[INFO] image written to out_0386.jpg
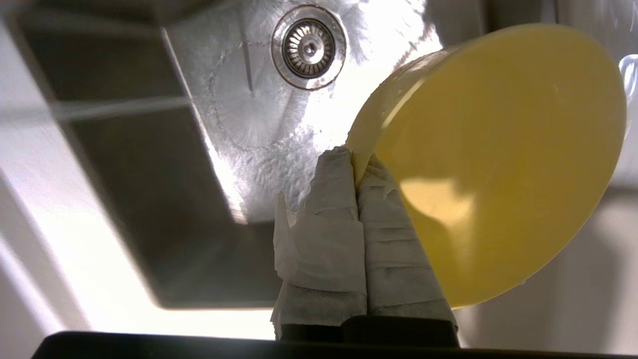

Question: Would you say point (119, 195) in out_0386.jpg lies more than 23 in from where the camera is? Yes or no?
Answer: no

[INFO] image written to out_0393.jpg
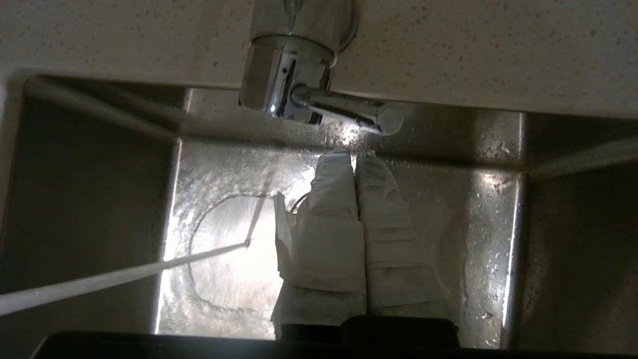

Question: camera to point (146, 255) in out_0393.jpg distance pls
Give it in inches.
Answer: approx. 16.5 in

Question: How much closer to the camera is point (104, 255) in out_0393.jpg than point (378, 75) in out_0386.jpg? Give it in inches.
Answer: 4.4 in

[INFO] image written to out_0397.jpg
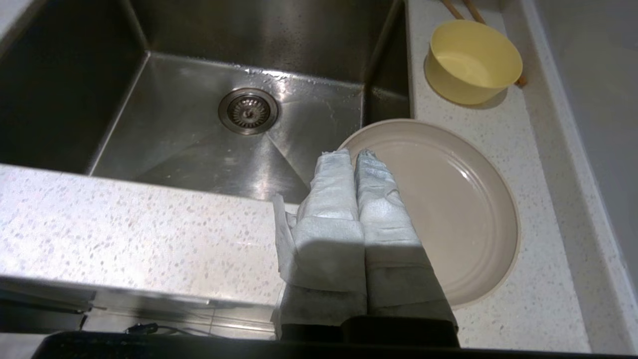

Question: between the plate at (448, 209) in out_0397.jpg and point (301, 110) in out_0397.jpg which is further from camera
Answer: point (301, 110) in out_0397.jpg

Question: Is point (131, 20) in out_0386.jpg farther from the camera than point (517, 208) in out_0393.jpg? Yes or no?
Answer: yes

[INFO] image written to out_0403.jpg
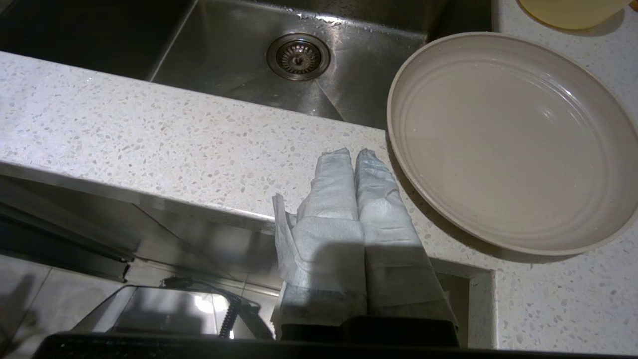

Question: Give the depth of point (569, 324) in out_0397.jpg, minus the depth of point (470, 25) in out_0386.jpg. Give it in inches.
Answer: -4.0 in

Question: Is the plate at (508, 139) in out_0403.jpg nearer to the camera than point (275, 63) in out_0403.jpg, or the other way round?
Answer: the plate at (508, 139) in out_0403.jpg

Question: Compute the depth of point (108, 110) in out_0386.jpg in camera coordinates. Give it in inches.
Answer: approx. 17.2 in

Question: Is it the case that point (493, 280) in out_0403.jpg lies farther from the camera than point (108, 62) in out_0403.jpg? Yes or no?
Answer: no

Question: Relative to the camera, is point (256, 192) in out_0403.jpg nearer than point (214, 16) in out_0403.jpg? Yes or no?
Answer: yes

